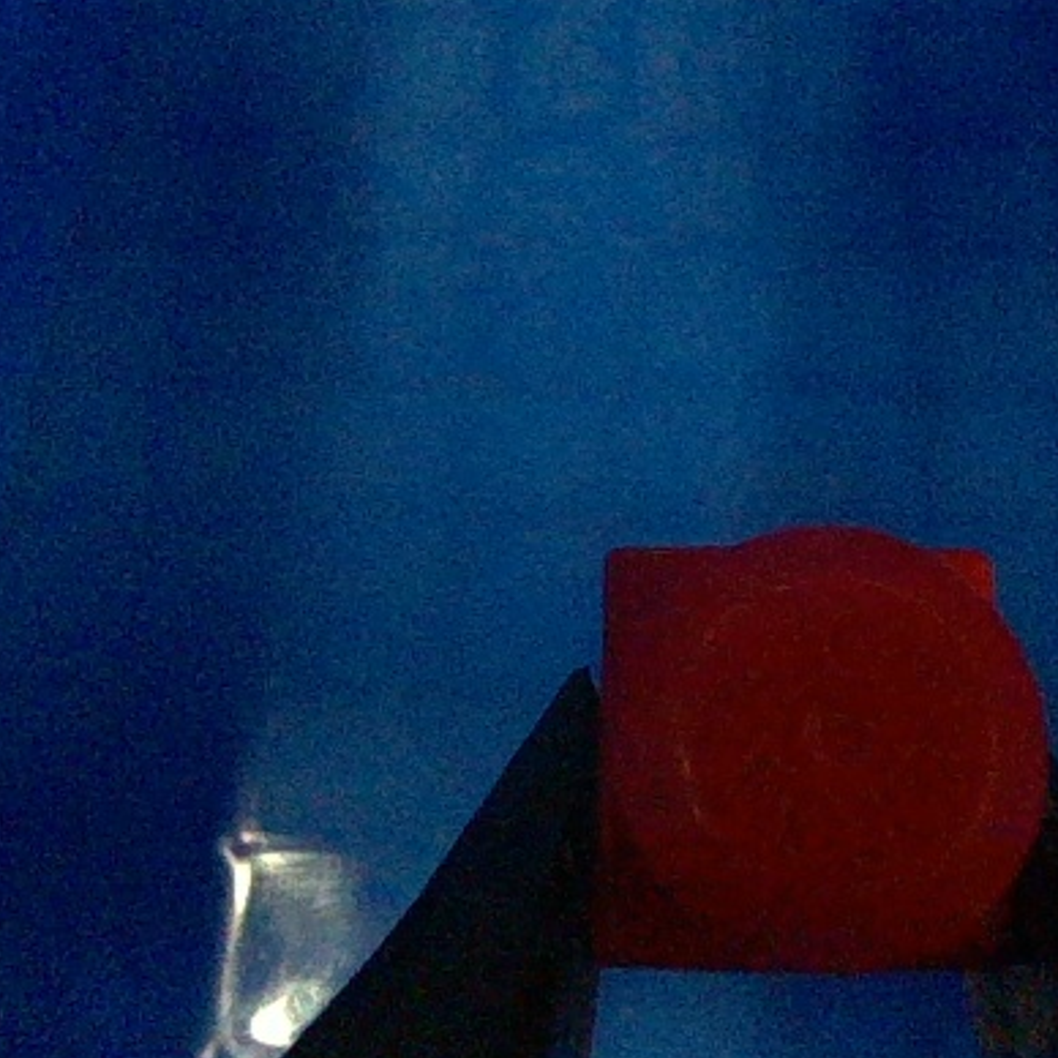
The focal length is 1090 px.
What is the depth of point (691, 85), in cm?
27.1
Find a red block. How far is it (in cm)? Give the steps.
Pixel: (827, 737)
Endpoints: (602, 744), (1044, 756)
Size in the image = sqrt((1044 - 602)**2 + (756 - 744)**2) = 442 px
Real size ~ 3.0 cm
Depth = focal length * real size / size in the image = 1090 * 3.0 / 442 = 7.4 cm
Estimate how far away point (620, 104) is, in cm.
26.9
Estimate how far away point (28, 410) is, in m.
0.239
